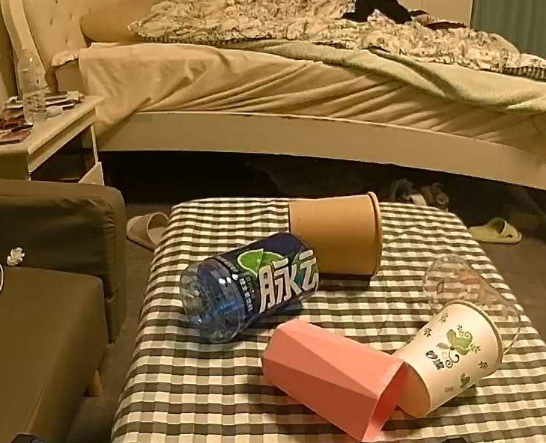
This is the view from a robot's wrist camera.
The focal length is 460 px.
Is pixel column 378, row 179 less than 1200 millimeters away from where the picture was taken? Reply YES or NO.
NO
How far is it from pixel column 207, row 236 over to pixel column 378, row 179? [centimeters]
Best guess: 135.6 centimeters.
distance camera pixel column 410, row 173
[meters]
The camera is 1.708 meters from pixel column 410, row 173.
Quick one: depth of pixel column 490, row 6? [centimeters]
About 255.5 centimeters from the camera.
